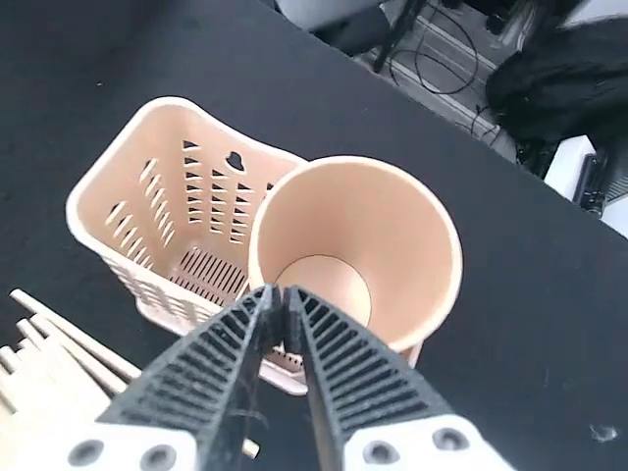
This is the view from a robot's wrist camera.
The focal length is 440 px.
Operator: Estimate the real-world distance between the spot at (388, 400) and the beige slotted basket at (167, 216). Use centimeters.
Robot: 21.1
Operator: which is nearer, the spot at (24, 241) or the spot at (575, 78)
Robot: spot at (24, 241)
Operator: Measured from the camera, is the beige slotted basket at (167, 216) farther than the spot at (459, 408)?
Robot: no
